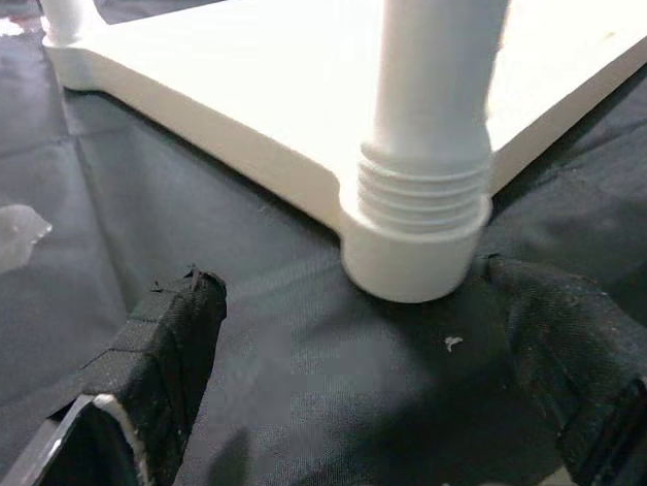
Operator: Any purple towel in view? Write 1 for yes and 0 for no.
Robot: 0
